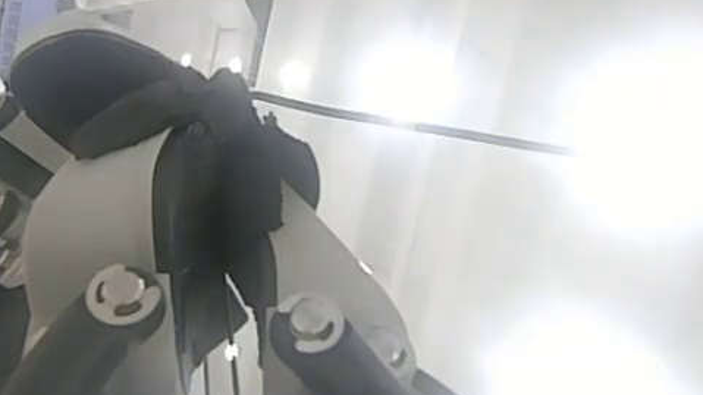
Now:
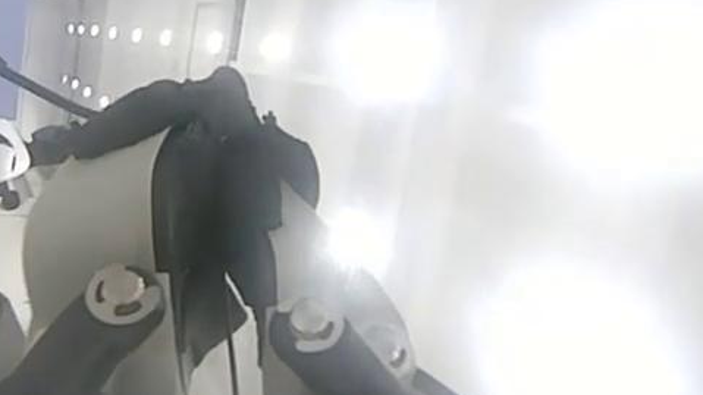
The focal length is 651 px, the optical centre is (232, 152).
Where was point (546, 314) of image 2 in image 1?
[558, 360]
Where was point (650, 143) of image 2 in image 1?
[671, 191]
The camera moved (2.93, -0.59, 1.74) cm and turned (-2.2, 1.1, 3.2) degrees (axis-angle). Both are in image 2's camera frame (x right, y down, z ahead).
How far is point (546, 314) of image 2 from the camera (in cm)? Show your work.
In image 1: (558, 360)
Lens distortion: small
Without the rotation = (558, 360) rotated by (2.2, -1.1, -3.2) degrees = (549, 313)
Parallax in x = 549 - 546 = 3 px, too small to triangulate
Depth by eye ≈ 470.8 cm
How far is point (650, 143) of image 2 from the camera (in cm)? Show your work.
In image 1: (671, 191)
Lens distortion: small
Without the rotation = (671, 191) rotated by (2.2, -1.1, -3.2) degrees = (653, 142)
Parallax in x = 653 - 650 = 3 px, too small to triangulate
Depth by eye ≈ 427.6 cm
